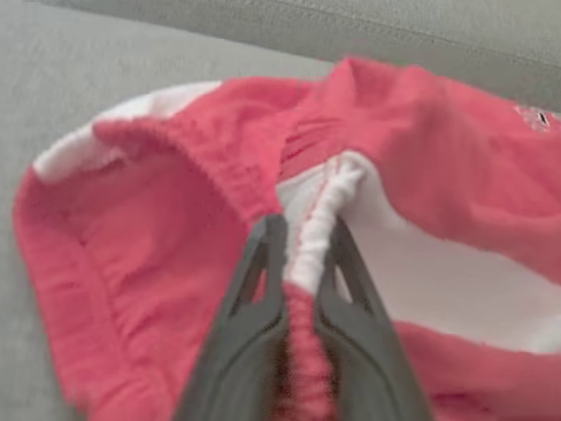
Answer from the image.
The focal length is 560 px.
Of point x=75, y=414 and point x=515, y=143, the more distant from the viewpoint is point x=515, y=143.
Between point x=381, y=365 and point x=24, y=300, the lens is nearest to point x=381, y=365.
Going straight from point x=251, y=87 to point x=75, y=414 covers 104 millimeters.
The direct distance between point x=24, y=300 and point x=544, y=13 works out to 512 millimeters.
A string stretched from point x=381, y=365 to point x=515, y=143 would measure 153 millimeters.
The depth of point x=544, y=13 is 501 millimeters.
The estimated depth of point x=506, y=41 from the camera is 468 millimeters.
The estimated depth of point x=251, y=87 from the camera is 178 millimeters.
